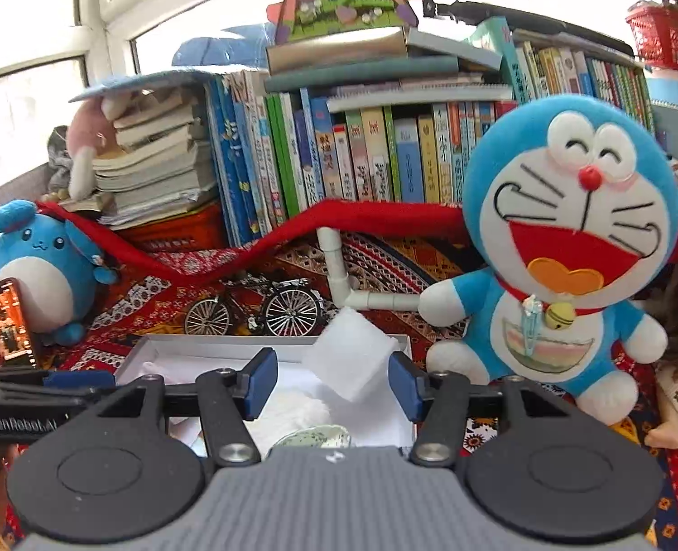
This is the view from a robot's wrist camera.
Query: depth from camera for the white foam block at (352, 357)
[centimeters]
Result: around 25.8 centimeters
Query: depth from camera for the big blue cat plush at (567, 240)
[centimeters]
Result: around 17.1 centimeters
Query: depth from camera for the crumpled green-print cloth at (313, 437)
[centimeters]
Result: around 18.9 centimeters
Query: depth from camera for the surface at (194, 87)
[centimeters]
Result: around 34.0 centimeters
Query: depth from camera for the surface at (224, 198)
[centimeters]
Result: around 40.0 centimeters
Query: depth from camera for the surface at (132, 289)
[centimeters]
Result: around 45.6 centimeters
